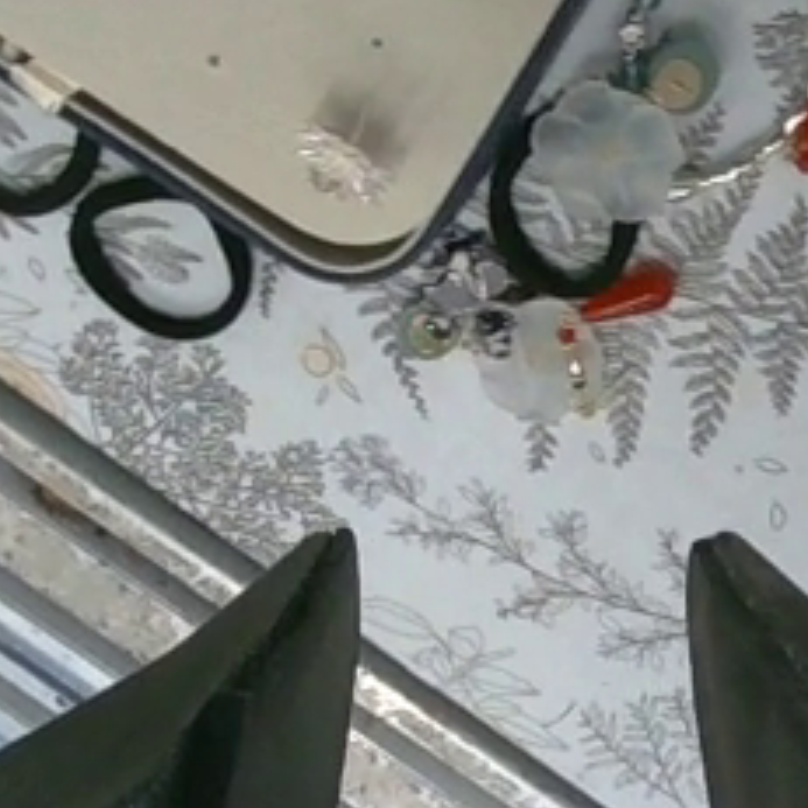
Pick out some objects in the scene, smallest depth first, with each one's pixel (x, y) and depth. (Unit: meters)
- silver flower earring: [341, 166], 0.261 m
- white flower earring: [610, 155], 0.275 m
- red oval stone: [648, 288], 0.288 m
- black hair tie: [508, 236], 0.292 m
- white flower earring: [543, 362], 0.299 m
- black hair tie: [92, 260], 0.315 m

